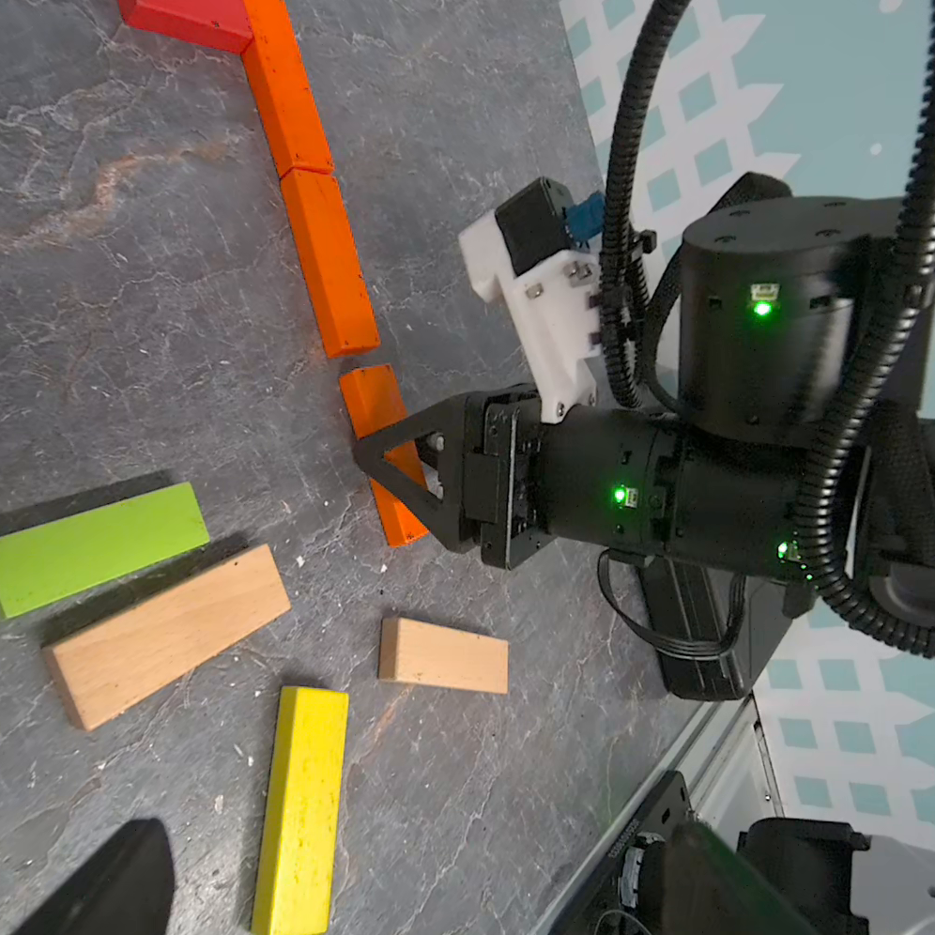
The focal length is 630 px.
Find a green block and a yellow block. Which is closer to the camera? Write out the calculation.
Green block: at (44, 562), depth ≈ 21.0 cm
Yellow block: at (314, 712), depth ≈ 27.2 cm
Compare the depths: 21.0 < 27.2
Closer to the camera: green block
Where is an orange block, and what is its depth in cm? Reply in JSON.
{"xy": [370, 387], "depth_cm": 33.2}
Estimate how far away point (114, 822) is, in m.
0.222
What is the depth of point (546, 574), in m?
0.439
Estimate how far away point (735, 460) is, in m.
0.234
